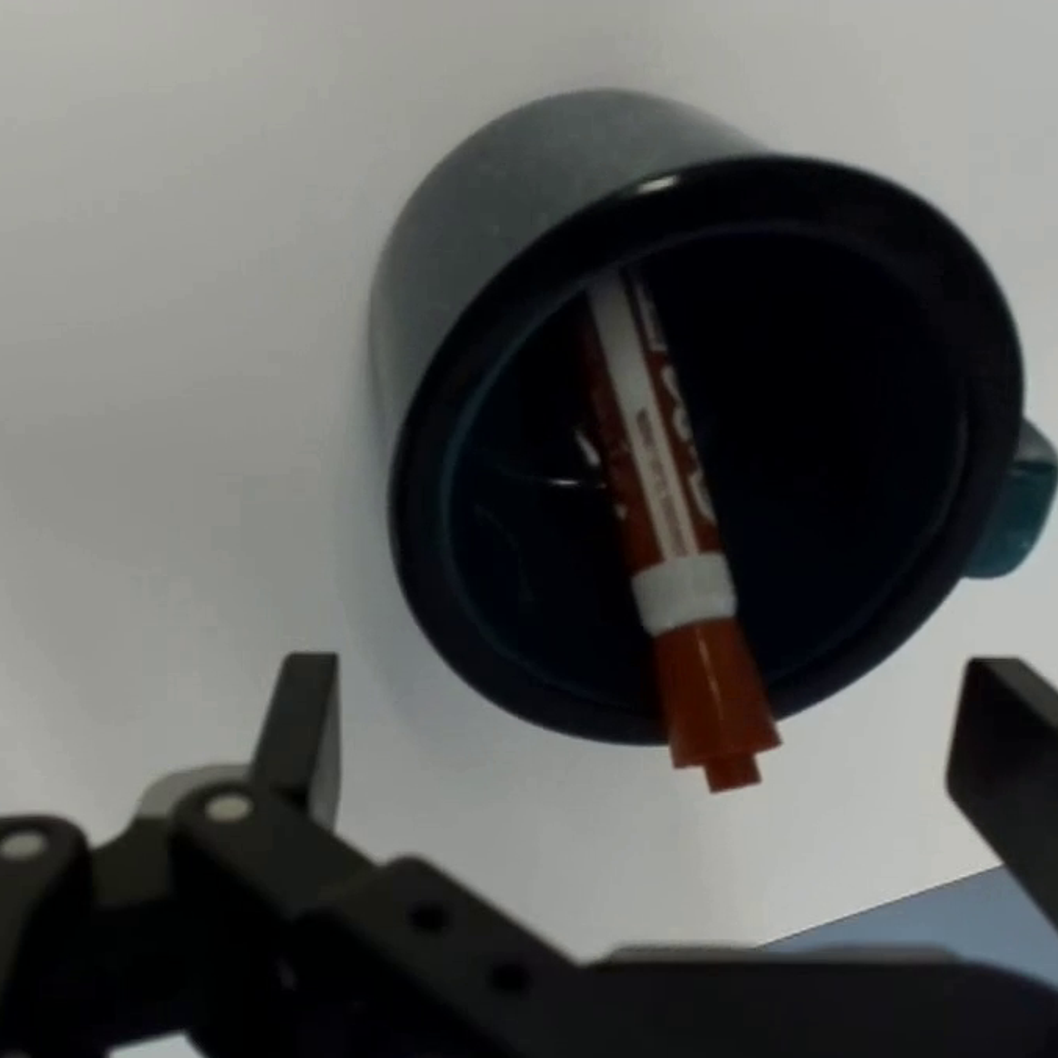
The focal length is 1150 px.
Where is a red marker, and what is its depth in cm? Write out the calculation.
Position in the image: (669, 470)
Edges: (624, 546), (715, 520)
Apparent size = √((715 − 624)² + (546 − 520)²) = 95 px
Real size ≈ 1.6 cm
Distance = focal length × real size / apparent size = 1150 × 1.6 / 95 = 19.4 cm
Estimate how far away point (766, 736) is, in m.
0.19
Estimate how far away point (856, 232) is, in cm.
16.3
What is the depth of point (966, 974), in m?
0.10
